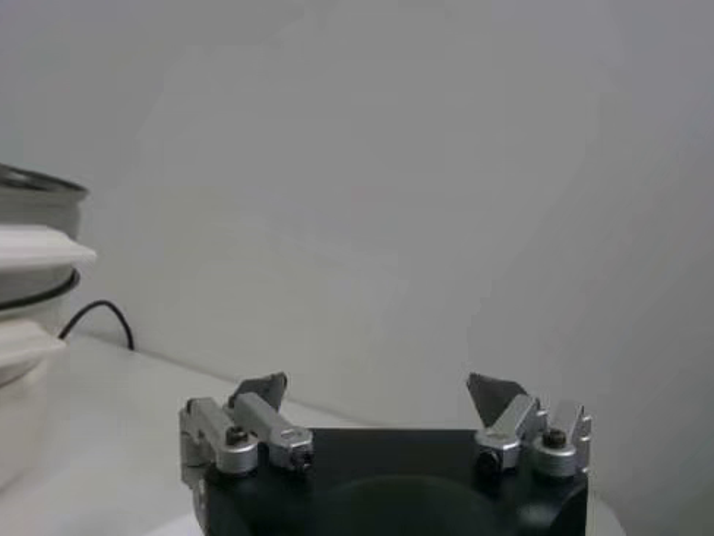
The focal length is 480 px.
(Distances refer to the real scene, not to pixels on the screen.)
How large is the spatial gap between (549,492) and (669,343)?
1.487 feet

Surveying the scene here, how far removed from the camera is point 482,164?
0.53 m

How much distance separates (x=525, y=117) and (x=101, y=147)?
54.1 centimetres

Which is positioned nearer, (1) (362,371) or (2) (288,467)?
(2) (288,467)

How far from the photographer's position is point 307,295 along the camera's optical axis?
58.8cm

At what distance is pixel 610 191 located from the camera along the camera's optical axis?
0.50m

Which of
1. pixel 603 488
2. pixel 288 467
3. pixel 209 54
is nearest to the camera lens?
pixel 288 467

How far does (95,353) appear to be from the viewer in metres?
0.62

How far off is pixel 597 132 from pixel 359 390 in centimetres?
39.1

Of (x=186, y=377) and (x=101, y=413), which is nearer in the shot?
(x=101, y=413)

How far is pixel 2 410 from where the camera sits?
0.32m

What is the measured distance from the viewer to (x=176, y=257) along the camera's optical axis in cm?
62.8

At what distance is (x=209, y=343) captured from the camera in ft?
2.06

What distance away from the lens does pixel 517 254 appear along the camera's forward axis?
0.53 metres

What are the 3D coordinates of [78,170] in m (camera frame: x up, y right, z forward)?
(0.133, -0.383, 0.654)

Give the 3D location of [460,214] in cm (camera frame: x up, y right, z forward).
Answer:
(6.0, 11.5, 53.6)

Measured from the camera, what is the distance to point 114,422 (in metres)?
0.47

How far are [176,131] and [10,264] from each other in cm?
40.7

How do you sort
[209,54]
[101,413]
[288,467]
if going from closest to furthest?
[288,467] < [101,413] < [209,54]

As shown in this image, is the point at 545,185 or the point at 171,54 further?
the point at 171,54

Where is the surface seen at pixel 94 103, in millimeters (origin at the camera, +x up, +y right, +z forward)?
(221, -353, 640)

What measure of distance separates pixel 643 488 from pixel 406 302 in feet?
1.07

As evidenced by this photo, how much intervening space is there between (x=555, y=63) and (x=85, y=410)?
60.2 centimetres
